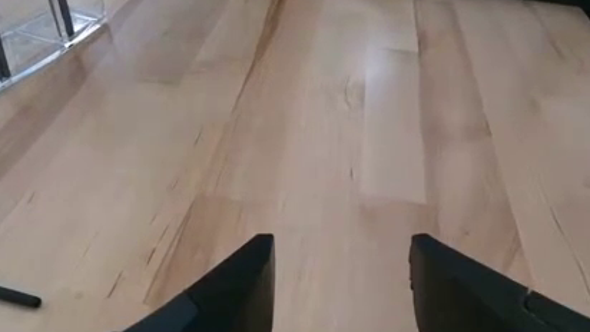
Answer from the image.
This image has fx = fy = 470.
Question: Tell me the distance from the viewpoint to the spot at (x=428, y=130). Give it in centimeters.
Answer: 33

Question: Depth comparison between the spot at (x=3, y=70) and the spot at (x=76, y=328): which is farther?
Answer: spot at (x=3, y=70)

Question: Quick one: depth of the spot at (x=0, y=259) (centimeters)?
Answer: 22

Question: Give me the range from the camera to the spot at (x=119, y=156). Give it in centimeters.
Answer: 29

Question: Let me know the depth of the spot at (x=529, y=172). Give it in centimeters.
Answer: 31

